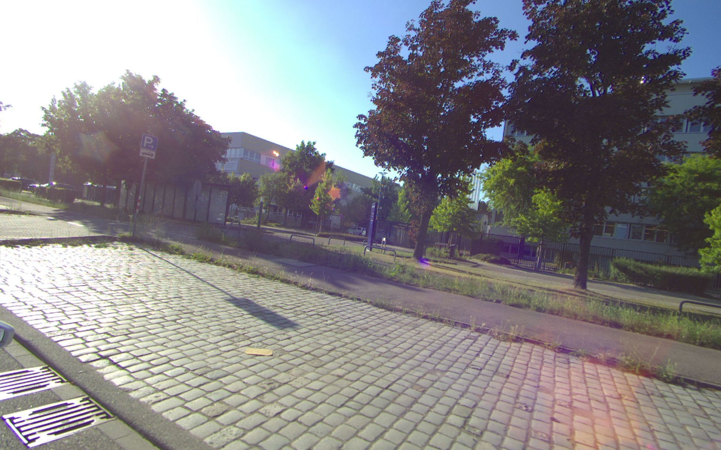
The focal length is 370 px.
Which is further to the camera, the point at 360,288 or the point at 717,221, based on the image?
the point at 717,221

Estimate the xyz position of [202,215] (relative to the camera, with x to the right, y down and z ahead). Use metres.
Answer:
(-11.53, -1.39, 26.75)

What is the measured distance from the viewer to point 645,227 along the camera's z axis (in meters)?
39.0

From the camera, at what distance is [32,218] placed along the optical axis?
15.0 meters

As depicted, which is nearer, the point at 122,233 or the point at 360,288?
the point at 360,288

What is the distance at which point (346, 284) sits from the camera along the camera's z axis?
8602mm

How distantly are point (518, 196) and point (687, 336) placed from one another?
1266 inches

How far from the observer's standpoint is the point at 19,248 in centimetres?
828

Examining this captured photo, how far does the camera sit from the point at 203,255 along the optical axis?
1009 centimetres

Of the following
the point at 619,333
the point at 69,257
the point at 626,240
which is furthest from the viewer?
the point at 626,240

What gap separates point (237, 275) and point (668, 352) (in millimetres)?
8321

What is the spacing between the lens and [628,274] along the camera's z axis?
25.5 metres

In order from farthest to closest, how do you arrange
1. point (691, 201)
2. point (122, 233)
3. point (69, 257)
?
point (691, 201)
point (122, 233)
point (69, 257)

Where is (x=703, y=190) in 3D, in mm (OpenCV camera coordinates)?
(27375, -3450, 29666)

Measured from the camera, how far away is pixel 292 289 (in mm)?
7722

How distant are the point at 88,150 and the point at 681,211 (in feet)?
155

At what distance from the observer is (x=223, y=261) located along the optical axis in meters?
9.66

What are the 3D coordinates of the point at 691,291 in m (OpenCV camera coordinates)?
(21.54, 3.57, 24.24)

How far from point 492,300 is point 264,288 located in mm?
5126

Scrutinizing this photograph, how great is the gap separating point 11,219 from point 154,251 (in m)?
7.30

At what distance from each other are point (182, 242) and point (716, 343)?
46.1 feet

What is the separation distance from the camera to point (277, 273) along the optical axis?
878 centimetres

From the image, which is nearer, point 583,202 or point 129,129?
point 583,202
